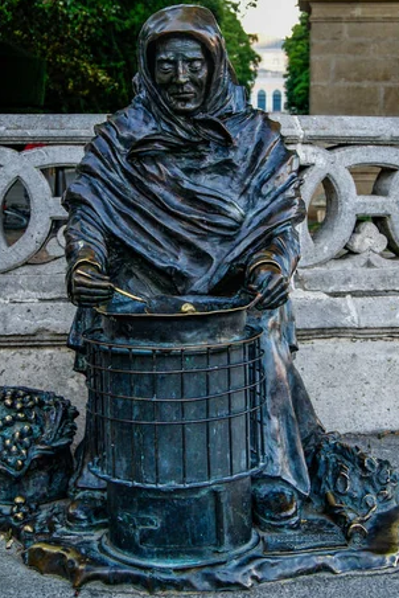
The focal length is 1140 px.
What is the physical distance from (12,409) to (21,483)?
1.03 feet

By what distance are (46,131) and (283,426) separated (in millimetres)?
2062

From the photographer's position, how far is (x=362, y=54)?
50.1 feet

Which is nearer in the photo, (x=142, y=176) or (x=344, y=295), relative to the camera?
(x=142, y=176)

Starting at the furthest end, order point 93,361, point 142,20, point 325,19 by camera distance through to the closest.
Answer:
point 142,20, point 325,19, point 93,361

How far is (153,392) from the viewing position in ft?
13.0

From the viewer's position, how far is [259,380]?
4194 mm

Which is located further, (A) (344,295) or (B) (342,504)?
(A) (344,295)

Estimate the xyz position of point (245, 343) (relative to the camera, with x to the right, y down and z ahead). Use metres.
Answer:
(0.16, 0.16, 4.02)

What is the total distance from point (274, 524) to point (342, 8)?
1177cm

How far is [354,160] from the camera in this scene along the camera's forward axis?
578 centimetres

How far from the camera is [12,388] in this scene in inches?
196

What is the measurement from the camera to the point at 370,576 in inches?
166

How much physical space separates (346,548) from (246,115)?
1.73 metres

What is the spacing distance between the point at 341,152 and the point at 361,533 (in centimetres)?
212

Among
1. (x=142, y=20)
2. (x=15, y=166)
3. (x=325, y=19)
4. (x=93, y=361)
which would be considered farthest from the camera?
(x=142, y=20)

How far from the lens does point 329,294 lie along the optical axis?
5.87 m

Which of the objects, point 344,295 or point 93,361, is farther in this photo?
point 344,295

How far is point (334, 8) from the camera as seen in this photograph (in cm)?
1510

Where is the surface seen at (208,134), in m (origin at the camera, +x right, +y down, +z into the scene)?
(0.03, -0.64, 4.42)

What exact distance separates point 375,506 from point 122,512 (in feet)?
3.43

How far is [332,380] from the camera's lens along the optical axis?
594 centimetres

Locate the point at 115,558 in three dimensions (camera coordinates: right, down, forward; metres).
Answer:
(-0.31, 0.95, 4.20)
